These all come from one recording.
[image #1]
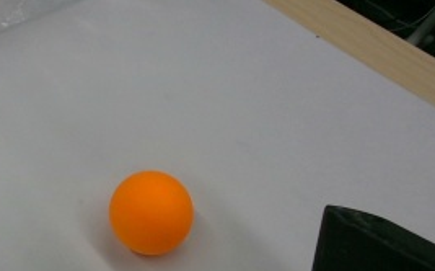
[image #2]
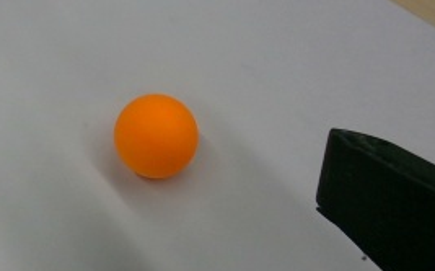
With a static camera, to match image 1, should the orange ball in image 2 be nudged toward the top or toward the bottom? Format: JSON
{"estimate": "toward the bottom"}
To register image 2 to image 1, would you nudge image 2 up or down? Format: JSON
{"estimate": "down"}
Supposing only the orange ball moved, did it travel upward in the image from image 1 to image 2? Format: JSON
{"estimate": "yes"}
